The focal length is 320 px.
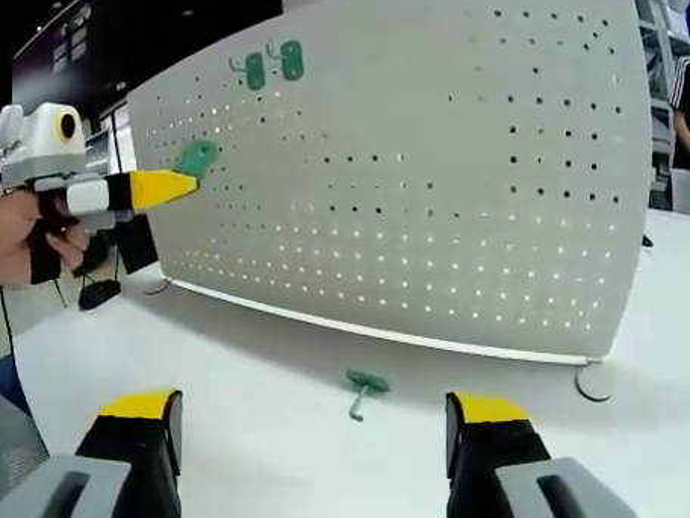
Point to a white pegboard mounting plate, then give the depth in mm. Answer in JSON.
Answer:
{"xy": [444, 161], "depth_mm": 266}

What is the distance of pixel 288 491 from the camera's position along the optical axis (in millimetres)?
194

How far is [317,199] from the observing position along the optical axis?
0.34 metres

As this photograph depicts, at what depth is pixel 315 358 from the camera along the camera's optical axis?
0.35m

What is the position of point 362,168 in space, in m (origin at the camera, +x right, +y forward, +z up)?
(0.018, 0.304, 0.087)

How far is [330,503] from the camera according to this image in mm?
184

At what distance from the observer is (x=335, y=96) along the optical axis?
283 millimetres

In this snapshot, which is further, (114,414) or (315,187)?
(315,187)

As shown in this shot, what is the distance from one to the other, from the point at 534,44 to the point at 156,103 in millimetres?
502

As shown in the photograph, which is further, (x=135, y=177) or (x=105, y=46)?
(x=105, y=46)

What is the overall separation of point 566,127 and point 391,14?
0.18 meters

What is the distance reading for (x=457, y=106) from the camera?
0.24 m

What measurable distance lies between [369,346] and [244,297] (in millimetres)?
211

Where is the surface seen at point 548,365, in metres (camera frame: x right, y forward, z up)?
(0.223, 0.283, -0.116)

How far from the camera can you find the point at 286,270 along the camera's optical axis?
401 mm

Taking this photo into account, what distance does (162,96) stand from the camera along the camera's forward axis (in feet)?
1.25

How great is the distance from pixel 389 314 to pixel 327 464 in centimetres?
18.2

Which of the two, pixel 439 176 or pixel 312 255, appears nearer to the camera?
pixel 439 176
